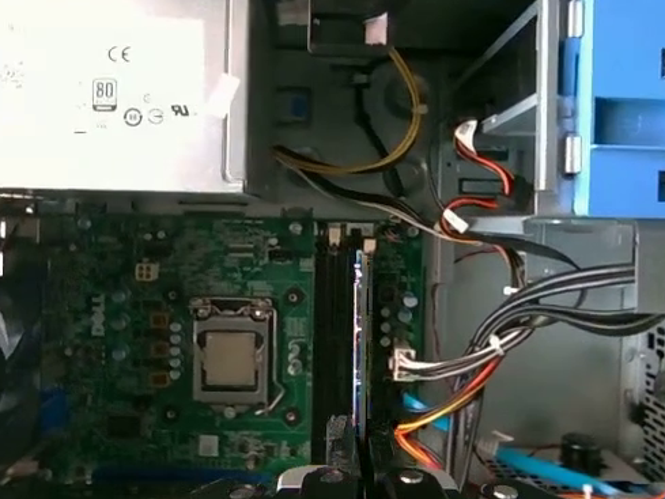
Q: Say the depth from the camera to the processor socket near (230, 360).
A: Measured from the camera, the processor socket near (230, 360) is 33.2 cm away.
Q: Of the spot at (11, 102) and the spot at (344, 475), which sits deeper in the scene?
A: Of the spot at (11, 102) and the spot at (344, 475), the more distant from the viewpoint is the spot at (11, 102).
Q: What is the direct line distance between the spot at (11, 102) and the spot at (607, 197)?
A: In the real scene, the spot at (11, 102) and the spot at (607, 197) are separated by 21.2 cm, point to point.
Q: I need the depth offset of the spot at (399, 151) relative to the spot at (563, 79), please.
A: In this image, the spot at (399, 151) is behind the spot at (563, 79) by roughly 10.8 cm.
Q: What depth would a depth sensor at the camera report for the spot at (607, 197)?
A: The distance from the camera to the spot at (607, 197) is 18.4 cm.
